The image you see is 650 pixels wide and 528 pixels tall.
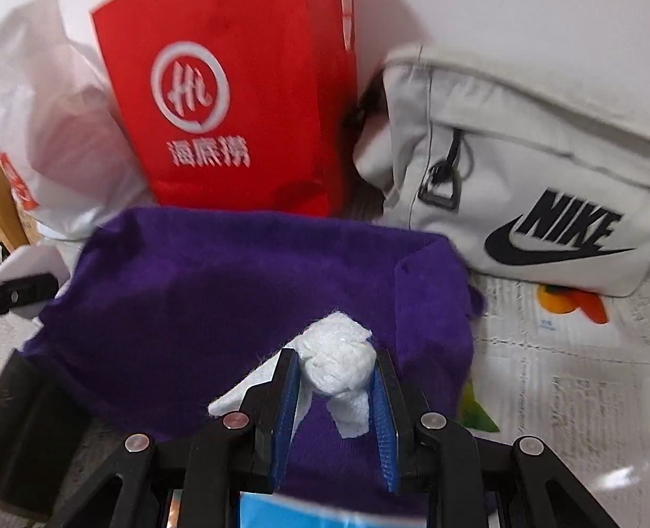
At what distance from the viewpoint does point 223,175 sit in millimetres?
292

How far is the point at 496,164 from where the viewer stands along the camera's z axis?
204 mm

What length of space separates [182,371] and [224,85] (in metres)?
0.224

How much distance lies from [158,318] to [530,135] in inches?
12.95

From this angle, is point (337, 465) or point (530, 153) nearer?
point (337, 465)

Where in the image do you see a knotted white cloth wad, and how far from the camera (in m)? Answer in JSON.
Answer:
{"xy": [339, 358], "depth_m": 0.108}

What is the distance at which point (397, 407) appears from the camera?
0.253 feet

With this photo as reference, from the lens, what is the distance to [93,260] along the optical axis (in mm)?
274

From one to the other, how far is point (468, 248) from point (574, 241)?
0.301 ft

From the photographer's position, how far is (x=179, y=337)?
0.792 feet

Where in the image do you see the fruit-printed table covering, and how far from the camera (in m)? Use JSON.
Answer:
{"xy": [583, 366], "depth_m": 0.191}

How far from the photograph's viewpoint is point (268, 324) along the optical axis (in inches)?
9.68

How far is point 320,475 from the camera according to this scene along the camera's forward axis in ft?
0.497

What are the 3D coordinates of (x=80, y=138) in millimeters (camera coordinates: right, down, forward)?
(-279, -146, 276)

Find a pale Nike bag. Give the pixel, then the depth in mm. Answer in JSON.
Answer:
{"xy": [540, 170], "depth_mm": 191}

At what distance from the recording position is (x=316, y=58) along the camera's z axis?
204mm

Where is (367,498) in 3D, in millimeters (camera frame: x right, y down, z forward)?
(19, 110, 124)

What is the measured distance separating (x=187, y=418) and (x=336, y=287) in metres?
0.153

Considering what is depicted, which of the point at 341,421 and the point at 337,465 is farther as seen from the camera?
the point at 337,465

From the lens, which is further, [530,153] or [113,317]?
[113,317]

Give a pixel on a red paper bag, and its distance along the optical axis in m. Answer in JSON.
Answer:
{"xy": [233, 90], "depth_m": 0.227}
